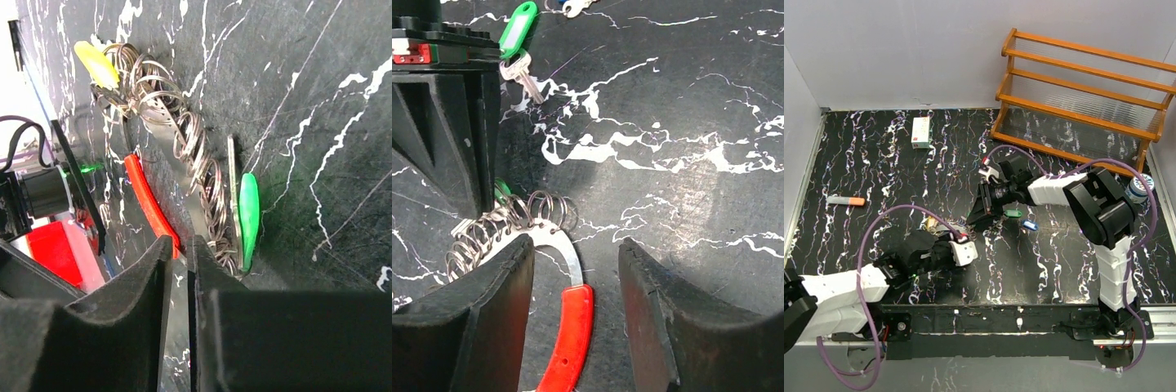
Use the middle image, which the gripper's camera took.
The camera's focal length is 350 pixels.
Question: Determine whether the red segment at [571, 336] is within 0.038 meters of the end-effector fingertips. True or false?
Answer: false

